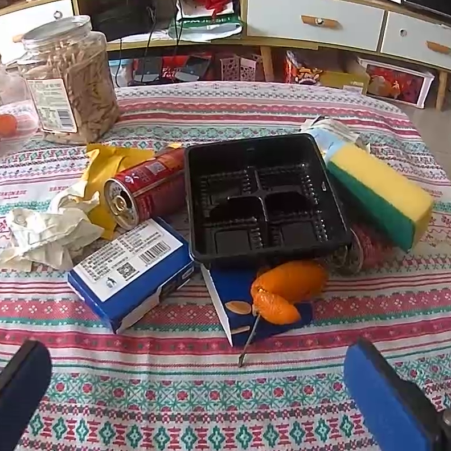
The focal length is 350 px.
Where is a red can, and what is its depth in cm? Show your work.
Position in the image: (150, 189)
Edge pixels: (110, 210), (183, 173)
Apparent size = √((183 − 110)² + (210 − 173)²) = 82 px
Actual size ≈ 7.1 cm
Depth = focal length × actual size ÷ apparent size = 350 × 7.1 ÷ 82 = 30.3 cm
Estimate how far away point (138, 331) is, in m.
0.251
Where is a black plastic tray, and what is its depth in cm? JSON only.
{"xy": [261, 199], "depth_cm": 26.1}
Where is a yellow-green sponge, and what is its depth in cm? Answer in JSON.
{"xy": [400, 206], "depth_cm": 21.4}
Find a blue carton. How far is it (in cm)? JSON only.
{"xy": [124, 279], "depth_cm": 25.0}
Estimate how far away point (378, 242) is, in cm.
25.2
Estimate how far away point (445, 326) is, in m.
0.238
